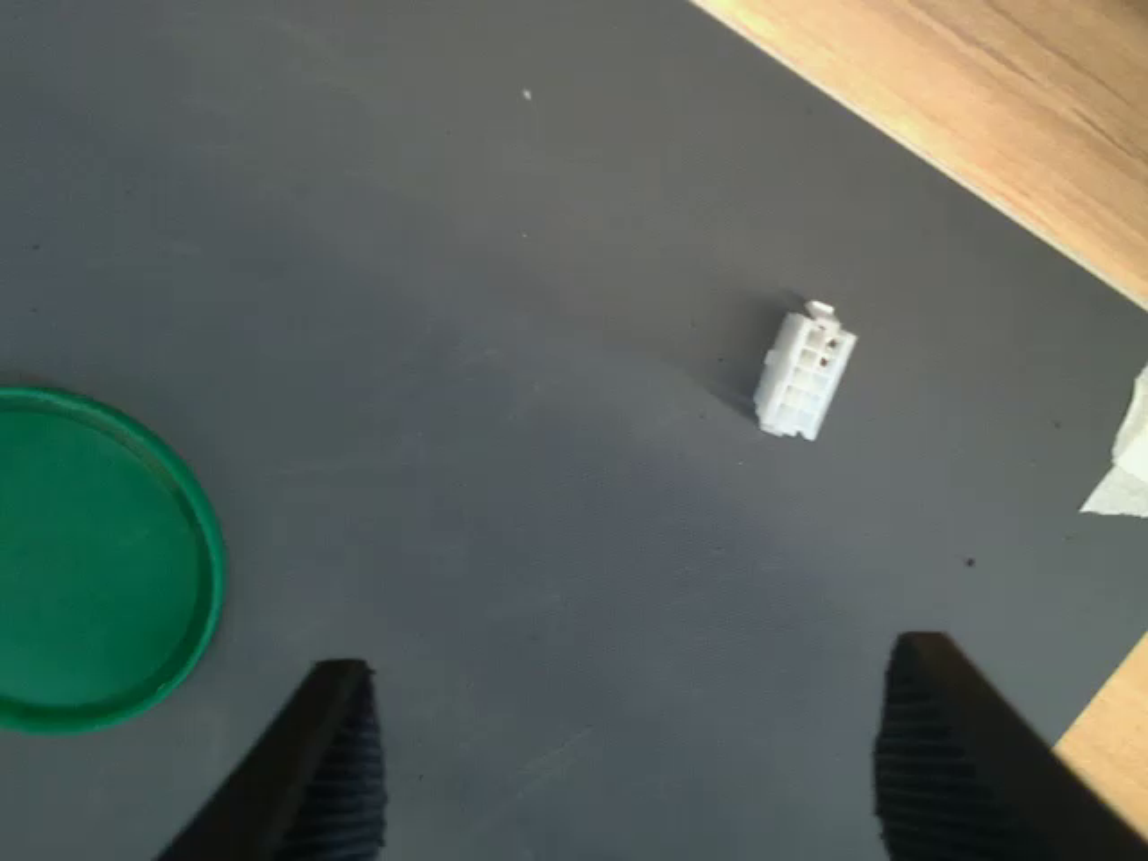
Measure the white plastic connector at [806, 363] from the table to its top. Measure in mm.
about 23 mm
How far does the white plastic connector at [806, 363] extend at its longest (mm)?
about 33 mm
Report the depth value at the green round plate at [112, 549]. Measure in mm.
about 266 mm
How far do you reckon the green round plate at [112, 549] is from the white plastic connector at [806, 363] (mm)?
about 171 mm
